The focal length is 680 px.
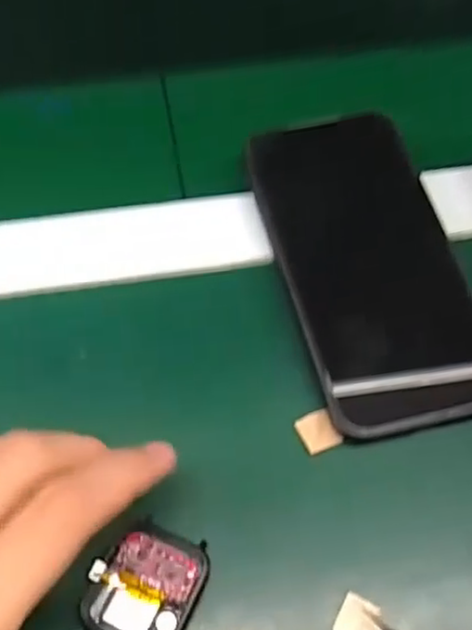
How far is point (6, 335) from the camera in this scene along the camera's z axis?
0.301 metres

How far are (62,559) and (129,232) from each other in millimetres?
181

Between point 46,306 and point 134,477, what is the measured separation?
0.395ft

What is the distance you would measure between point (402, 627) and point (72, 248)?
0.217 m

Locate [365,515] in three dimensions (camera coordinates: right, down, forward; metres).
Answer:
(0.051, 0.079, 0.266)

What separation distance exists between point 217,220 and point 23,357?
116 millimetres

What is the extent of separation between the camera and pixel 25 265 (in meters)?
0.315

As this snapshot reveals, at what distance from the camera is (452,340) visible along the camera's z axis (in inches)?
11.59

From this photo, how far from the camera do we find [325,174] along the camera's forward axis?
12.45 inches

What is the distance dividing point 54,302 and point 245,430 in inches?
4.17

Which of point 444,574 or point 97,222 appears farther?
point 97,222

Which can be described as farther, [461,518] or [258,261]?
[258,261]

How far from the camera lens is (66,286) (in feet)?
1.025

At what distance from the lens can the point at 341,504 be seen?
26.7 centimetres

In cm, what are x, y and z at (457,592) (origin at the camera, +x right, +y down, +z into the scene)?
(8.3, 10.4, 25.2)

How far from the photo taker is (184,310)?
0.313 m

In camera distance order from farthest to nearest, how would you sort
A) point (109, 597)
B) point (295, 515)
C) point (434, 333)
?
point (434, 333)
point (295, 515)
point (109, 597)

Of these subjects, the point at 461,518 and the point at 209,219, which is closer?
the point at 461,518

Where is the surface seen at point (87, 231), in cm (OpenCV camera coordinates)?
(-7.3, -4.1, 33.1)

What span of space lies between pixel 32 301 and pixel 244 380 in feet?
0.340

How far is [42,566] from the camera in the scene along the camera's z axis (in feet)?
0.609

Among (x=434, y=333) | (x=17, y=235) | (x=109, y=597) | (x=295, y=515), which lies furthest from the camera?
(x=17, y=235)

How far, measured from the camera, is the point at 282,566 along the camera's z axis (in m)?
0.254
